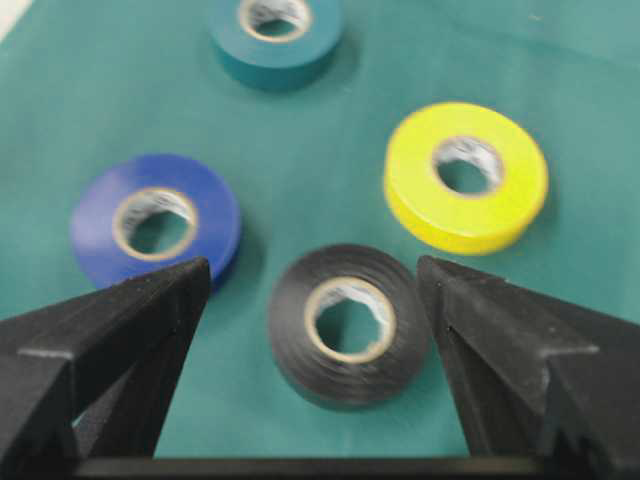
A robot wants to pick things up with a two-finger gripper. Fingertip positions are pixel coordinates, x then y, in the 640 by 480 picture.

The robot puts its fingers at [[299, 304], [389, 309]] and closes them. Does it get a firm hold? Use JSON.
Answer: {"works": false, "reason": "too_narrow"}

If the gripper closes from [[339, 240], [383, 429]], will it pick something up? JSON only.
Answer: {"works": true}

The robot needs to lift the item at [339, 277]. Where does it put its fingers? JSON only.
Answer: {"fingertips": [[244, 309], [449, 354]]}

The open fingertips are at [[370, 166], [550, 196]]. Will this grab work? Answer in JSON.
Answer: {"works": true}

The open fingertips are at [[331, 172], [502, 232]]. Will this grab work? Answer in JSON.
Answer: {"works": false, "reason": "finger_hits_object"}

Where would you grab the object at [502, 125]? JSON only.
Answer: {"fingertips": [[373, 148], [549, 218]]}

